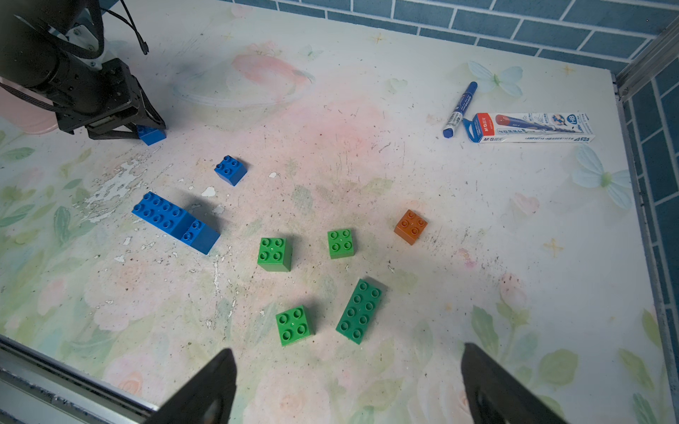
If x were measured rightward from the left edge, which of the blue brick seen at (x=230, y=168) and the image centre would have the higher x, the object or the centre?
A: the object
B: the centre
-> B
If an outpainting tool extended the scene outward past the blue brick seen at (x=230, y=168), away from the long green brick seen at (x=357, y=317), which border would grow, left or right?
A: right
B: left
-> B
